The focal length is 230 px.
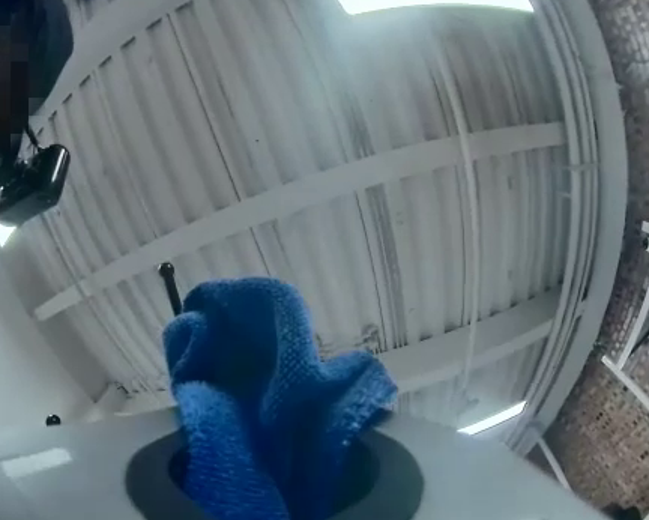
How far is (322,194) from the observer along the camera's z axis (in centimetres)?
124.7

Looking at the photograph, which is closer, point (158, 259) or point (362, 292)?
point (158, 259)

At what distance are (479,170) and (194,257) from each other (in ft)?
7.40

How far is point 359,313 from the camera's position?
1.86m

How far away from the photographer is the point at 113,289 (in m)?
1.61

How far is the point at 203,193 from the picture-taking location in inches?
56.12

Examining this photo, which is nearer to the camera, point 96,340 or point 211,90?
point 211,90

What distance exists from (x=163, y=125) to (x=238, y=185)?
28.43 inches

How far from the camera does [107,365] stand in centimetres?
193.2

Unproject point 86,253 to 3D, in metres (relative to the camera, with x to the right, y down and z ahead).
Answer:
(-2.218, -0.118, 1.441)

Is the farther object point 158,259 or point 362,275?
point 362,275

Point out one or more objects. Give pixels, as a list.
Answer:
- cloth (256,426)

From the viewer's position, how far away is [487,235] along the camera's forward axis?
1711 millimetres

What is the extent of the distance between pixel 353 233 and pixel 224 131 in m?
1.12

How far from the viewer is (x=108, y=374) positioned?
1985 mm

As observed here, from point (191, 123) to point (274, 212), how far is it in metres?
0.89

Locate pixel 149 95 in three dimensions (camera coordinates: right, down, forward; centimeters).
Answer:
(-117.1, -122.2, 113.6)

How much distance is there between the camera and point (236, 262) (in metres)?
1.62
